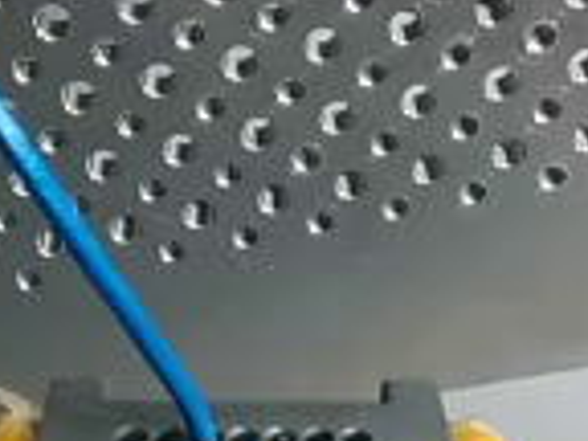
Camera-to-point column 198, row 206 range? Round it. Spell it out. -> thirty-two centimetres
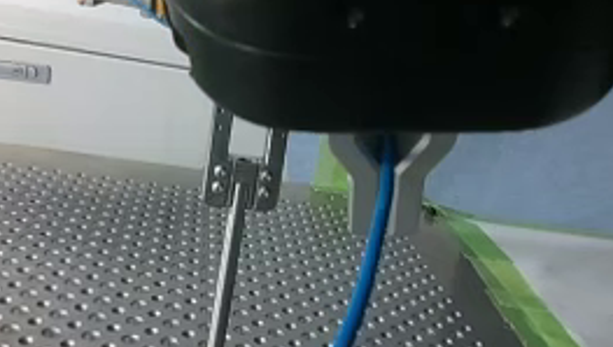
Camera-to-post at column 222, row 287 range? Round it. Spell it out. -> thirty-one centimetres
